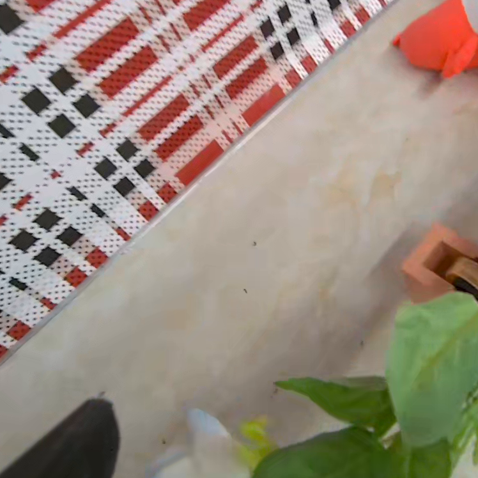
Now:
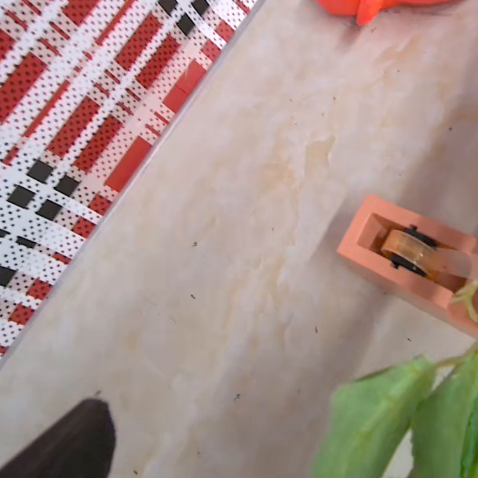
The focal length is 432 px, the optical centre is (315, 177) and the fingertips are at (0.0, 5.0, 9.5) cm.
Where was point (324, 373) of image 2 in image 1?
[365, 385]
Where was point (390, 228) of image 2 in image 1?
[457, 256]
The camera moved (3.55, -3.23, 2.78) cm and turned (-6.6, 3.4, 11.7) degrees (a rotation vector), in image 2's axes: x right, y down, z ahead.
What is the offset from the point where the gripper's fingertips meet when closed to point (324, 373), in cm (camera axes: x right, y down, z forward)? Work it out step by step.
Match in image 1: (365, 385)
Lens distortion: small
With the camera's turn undone = (365, 385) rotated by (6.6, -3.4, -11.7) degrees = (372, 315)
Shift in y = 315 − 373 = -58 px
Pixels from centre = 315 − 177 = 138 px
Depth = (focal length × move down − pixels from centre × move ahead) / shift = (432 × (-3.23) − 138 × 2.78) / (-58) = (-1395.36 − 383.64) / (-58) = -1779 / (-58) = 30.7 cm
Right of the camera ≈ 0.7 cm
Down from the camera ≈ 13.1 cm
Offset = (right, down, depth) − fingertips = (0.7, 13.1, 30.7) − (0.0, 5.0, 9.5) = (0.7, 8.1, 21.2) cm
Between the fingers? no
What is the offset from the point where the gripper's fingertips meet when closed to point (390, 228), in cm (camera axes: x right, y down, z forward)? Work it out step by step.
Match in image 1: (457, 256)
Lens distortion: small
With the camera's turn undone = (457, 256) rotated by (6.6, -3.4, -11.7) degrees = (436, 178)
Shift in y = 178 − 228 = -50 px
Pixels from centre = 178 − 177 = 1 px
Depth = (focal length × move down − pixels from centre × move ahead) / shift = (432 × (-3.23) − 1 × 2.78) / (-50) = (-1395.36 − 2.78) / (-50) = -1398.14 / (-50) = 28.0 cm
Right of the camera ≈ 4.9 cm
Down from the camera ≈ 3.1 cm
Offset = (right, down, depth) − fingertips = (4.9, 3.1, 28.0) − (0.0, 5.0, 9.5) = (4.9, -1.9, 18.5) cm
Between the fingers? no
